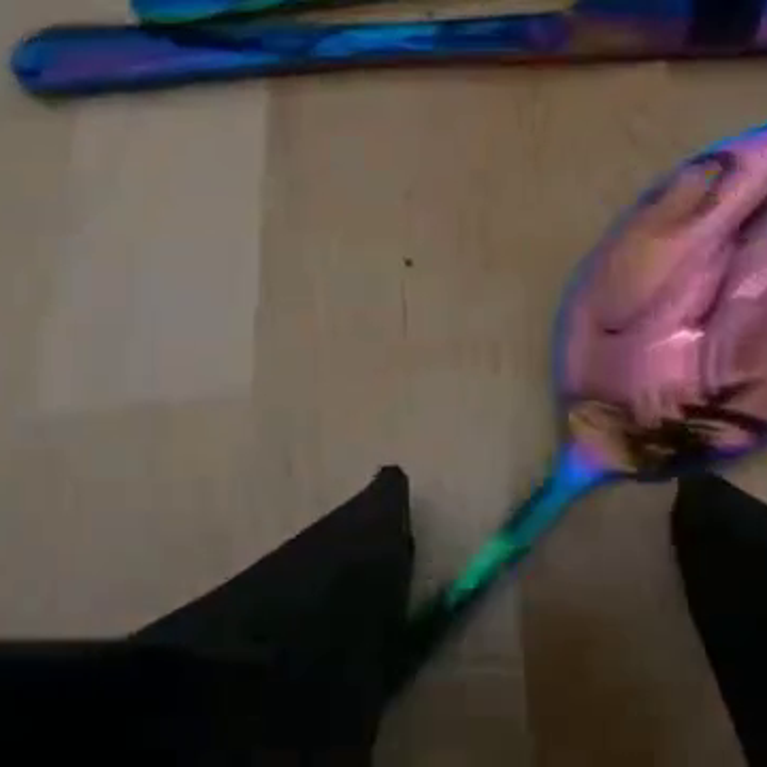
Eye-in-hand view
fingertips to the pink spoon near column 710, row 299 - 0.040 m
